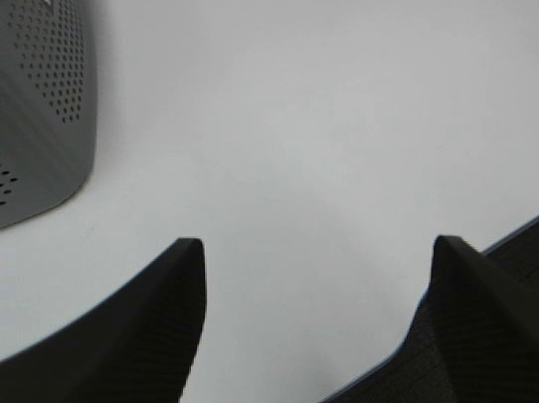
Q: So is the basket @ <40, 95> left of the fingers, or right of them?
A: left
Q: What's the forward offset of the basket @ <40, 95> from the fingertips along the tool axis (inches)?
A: 10.0 inches
